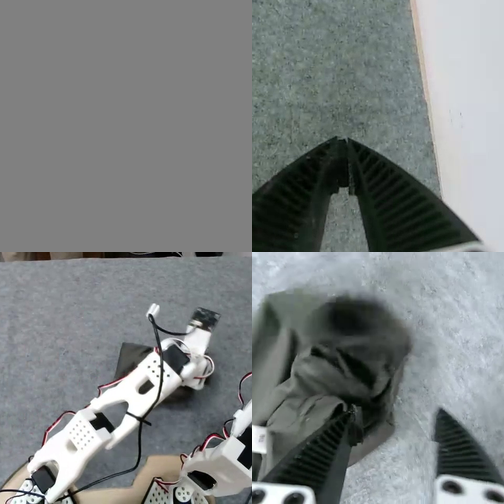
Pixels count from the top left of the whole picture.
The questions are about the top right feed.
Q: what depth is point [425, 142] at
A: Point [425, 142] sits about 0.398 m away.
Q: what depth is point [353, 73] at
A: Point [353, 73] sits about 0.363 m away.
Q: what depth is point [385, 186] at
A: Point [385, 186] sits about 0.110 m away.
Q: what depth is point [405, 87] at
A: Point [405, 87] sits about 0.398 m away.
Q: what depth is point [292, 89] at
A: Point [292, 89] sits about 0.320 m away.
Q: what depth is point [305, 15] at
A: Point [305, 15] sits about 0.341 m away.
